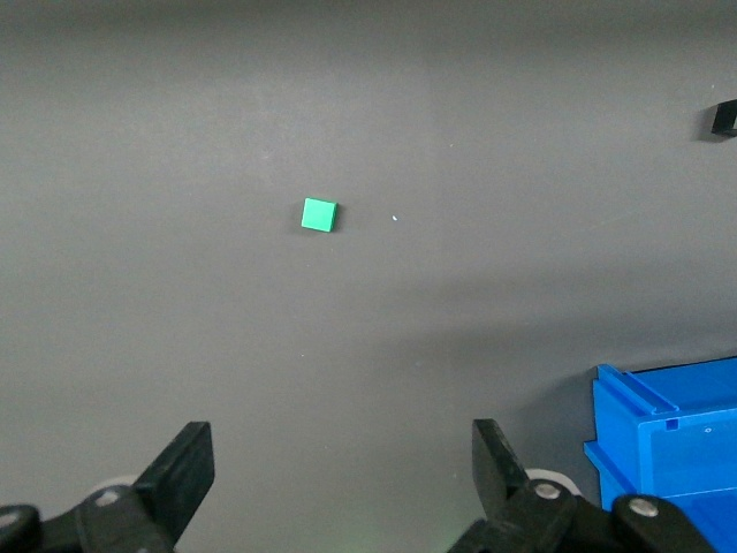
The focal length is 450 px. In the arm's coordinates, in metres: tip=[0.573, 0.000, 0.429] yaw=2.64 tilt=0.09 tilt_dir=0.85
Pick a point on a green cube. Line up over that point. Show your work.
Green cube: pixel (318, 216)
Going straight down, the gripper lands at: (371, 269)
Error right in the image ~ -0.063 m
Error up in the image ~ 0.073 m
Image right, in the arm's axes = (cos(yaw), sin(yaw)) = (cos(2.64), sin(2.64)) = (-0.877, 0.481)
Image up, in the arm's axes = (-sin(yaw), cos(yaw)) = (-0.481, -0.877)
Move = error right * image right + error up * image up = -0.063 * (-0.877, 0.481) + 0.073 * (-0.481, -0.877) = (0.020, -0.094) m
Goal = tip + move = (0.573, 0.000) + (0.020, -0.094) = (0.593, -0.094) m
Length of the move = sqrt(0.020**2 + (-0.094)**2) = 0.096 m
Lined up already (within 0.02 m)? 0.096 >= 0.02, so no
